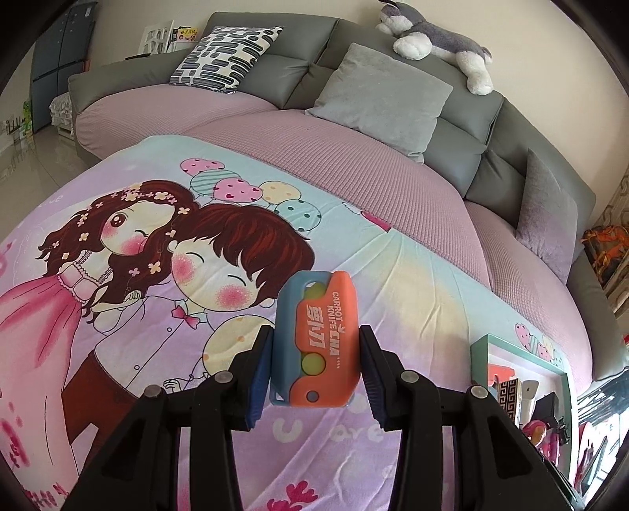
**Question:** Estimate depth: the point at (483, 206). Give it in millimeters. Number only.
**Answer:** 750

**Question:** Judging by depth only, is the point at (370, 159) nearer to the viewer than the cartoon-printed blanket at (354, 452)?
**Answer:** no

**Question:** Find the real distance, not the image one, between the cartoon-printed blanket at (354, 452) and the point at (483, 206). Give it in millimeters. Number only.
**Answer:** 958

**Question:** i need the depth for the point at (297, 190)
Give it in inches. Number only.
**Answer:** 13.2

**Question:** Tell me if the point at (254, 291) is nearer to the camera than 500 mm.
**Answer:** yes

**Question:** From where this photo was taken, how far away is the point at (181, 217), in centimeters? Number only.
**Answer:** 23.1

